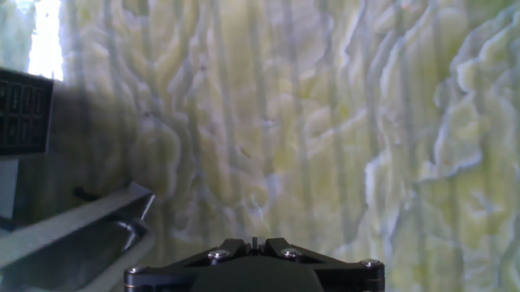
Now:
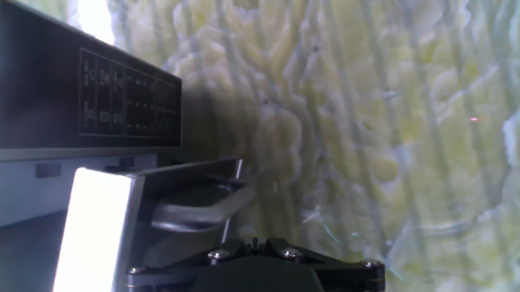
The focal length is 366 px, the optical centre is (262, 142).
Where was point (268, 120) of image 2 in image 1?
[147, 133]
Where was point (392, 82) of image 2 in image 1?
[271, 112]
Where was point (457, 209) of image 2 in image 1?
[317, 241]
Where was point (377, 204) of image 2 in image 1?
[244, 228]
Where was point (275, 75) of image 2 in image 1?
[159, 88]
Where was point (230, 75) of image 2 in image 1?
[111, 81]
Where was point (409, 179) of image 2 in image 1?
[277, 207]
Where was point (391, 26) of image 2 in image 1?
[275, 57]
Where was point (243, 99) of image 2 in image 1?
[123, 108]
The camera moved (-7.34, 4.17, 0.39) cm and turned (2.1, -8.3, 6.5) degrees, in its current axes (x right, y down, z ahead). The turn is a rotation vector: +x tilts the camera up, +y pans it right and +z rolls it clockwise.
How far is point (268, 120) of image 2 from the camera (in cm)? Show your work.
Same point in image 1: (147, 133)
Lens distortion: small
Without the rotation = (147, 133) rotated by (-2.1, 8.3, -6.5) degrees = (203, 156)
Disparity in x = 203 - 268 = -65 px
Pixels from centre = 203 - 262 = -59 px
Depth = (focal length * move right - pixels from centre * move ahead) / disparity = (366 * (-7.34) - (-59) * 0.39) / (-65) = (-2686.44 - (-23.01)) / (-65) = -2663.43 / (-65) = 41.0 cm
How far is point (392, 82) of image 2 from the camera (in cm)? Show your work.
Same point in image 1: (271, 112)
Lens distortion: small
Without the rotation = (271, 112) rotated by (-2.1, 8.3, -6.5) degrees = (322, 121)
Disparity in x = 322 - 392 = -70 px
Pixels from centre = 322 - 262 = 60 px
Depth = (focal length * move right - pixels from centre * move ahead) / disparity = (366 * (-7.34) - 60 * 0.39) / (-70) = (-2686.44 - 23.4) / (-70) = -2709.84 / (-70) = 38.7 cm
